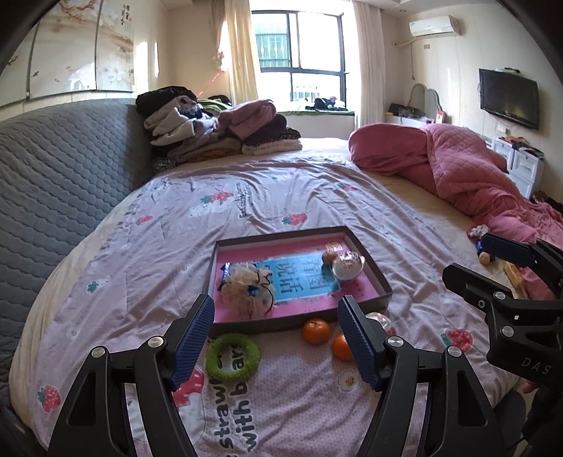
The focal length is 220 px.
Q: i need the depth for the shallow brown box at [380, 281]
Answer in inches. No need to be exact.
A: 14 inches
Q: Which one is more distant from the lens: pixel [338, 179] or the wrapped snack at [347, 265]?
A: pixel [338, 179]
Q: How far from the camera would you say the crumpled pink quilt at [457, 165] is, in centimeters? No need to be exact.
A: 55 centimeters
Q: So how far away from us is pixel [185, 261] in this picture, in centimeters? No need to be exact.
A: 45 centimeters
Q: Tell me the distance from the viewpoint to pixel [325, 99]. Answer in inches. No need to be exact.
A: 108 inches
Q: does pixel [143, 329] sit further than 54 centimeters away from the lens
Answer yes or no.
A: no
